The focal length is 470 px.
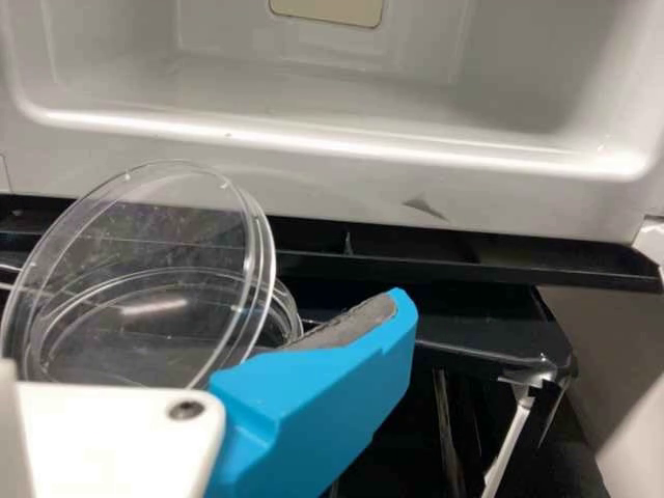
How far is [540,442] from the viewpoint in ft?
0.74

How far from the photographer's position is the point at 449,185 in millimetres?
208

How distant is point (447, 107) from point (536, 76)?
59mm

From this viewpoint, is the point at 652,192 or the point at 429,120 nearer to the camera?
the point at 652,192

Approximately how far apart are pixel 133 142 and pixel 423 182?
0.398 ft

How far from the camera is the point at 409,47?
1.435 ft

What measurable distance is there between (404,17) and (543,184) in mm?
280

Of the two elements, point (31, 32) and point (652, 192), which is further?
point (652, 192)

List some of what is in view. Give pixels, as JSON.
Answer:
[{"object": "petri dish", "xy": [157, 322]}]

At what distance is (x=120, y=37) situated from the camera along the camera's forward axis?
0.29 metres

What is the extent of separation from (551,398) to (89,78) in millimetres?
261

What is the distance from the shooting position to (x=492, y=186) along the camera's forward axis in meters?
0.21

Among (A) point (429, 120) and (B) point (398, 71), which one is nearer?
(A) point (429, 120)

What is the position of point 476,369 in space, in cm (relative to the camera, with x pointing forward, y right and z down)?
(20.9, 6.5, 5.5)

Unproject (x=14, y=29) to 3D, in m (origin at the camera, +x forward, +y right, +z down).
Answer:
(0.168, -0.114, -0.079)

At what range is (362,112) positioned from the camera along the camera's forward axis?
26.4 centimetres

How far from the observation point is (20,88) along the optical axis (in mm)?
174

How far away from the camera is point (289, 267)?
0.21m
